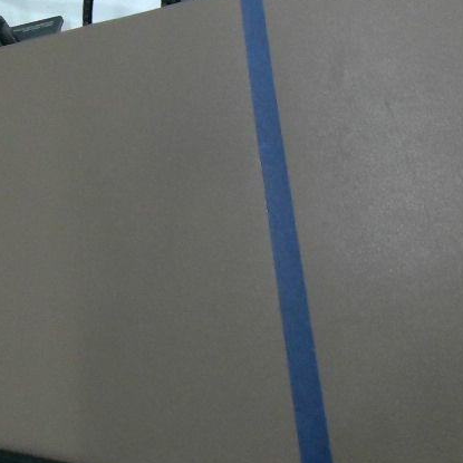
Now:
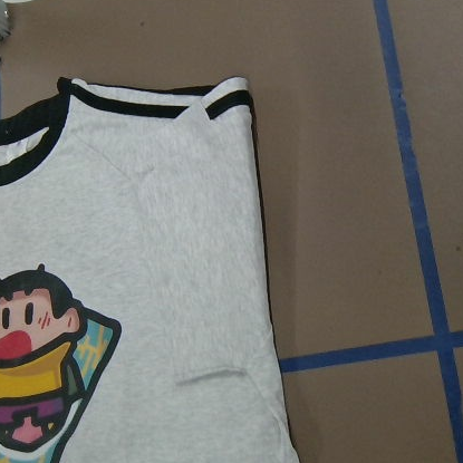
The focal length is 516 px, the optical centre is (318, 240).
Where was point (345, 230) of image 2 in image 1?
out of view
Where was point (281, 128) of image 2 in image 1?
out of view
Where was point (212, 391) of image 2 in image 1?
out of view
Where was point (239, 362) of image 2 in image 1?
out of view
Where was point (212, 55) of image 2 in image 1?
out of view
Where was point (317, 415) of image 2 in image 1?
out of view
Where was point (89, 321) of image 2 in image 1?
out of view
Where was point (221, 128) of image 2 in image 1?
out of view
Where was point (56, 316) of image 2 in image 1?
out of view
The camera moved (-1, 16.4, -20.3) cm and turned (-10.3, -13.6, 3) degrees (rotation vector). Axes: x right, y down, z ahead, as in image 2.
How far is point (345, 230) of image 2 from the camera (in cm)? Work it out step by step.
Match in image 1: out of view, so can't triangulate
Estimated depth ≈ 36.7 cm
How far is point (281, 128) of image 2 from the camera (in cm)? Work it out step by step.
Match in image 1: out of view, so can't triangulate
Estimated depth ≈ 40.1 cm
